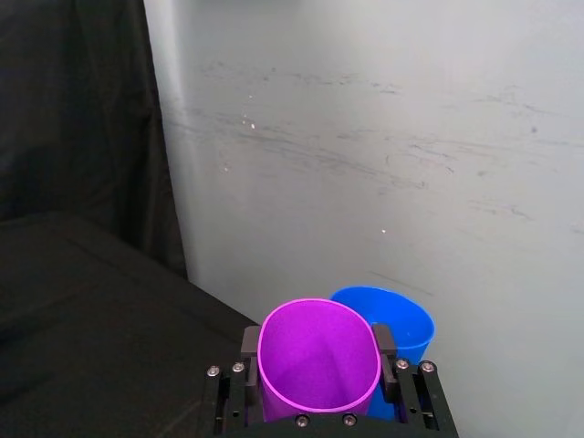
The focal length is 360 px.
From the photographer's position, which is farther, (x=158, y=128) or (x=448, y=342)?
(x=158, y=128)

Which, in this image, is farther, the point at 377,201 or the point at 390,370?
the point at 377,201

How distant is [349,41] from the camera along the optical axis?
0.577 m

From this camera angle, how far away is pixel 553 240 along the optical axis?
48.8cm

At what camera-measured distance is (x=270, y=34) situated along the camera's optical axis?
66.3cm

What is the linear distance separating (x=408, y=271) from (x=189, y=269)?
0.699 m

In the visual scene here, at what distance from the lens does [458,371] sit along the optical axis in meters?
0.641

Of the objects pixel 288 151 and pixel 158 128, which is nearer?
pixel 288 151

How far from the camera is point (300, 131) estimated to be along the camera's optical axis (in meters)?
0.689

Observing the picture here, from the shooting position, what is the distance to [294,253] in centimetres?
79.9

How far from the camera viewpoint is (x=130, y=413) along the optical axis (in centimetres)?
33.9

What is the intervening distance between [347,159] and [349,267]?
217mm

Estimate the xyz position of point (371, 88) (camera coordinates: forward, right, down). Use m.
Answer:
(0.578, 0.130, -0.212)

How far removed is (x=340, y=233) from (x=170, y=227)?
0.453m

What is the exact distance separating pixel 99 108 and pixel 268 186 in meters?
0.381

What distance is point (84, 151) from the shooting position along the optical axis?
0.731 m

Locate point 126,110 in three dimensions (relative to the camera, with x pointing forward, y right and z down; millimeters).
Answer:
(771, -356, -235)

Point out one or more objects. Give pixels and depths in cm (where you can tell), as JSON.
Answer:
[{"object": "blue cup", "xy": [399, 326]}, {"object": "purple cup", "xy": [317, 359], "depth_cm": 17.1}]
